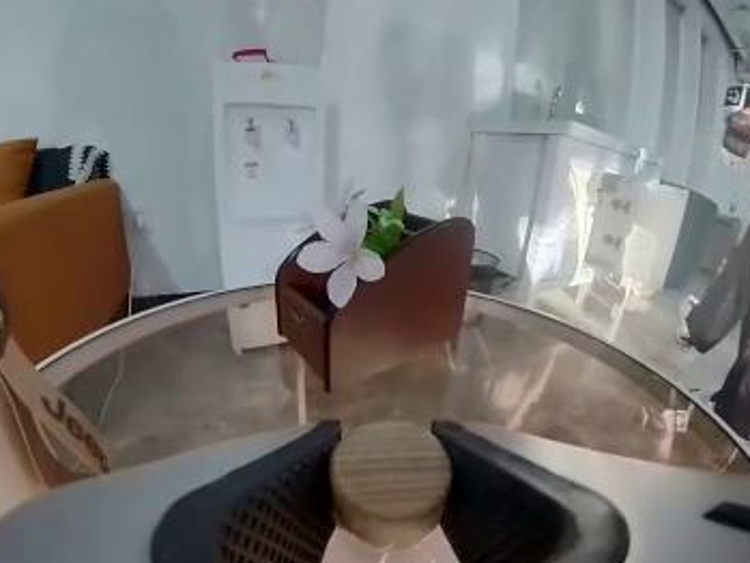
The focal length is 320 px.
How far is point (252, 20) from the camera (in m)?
0.736
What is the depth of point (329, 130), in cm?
117.1
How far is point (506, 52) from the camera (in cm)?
136.9
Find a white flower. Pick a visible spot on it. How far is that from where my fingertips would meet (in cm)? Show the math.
Where the fingertips would meet: pixel (408, 414), depth ≈ 11.0 cm
White flower: pixel (338, 254), depth ≈ 23.0 cm
Ahead = object depth - fingertip depth = 23.0 - 11.0 = 12.0 cm
Right of the fingertips ≈ -4.2 cm
Down from the fingertips ≈ -6.1 cm
Distance = √(ahead² + right² + down²) = √(12.0² + (-4.2)² + (-6.1)²) = 14.1 cm
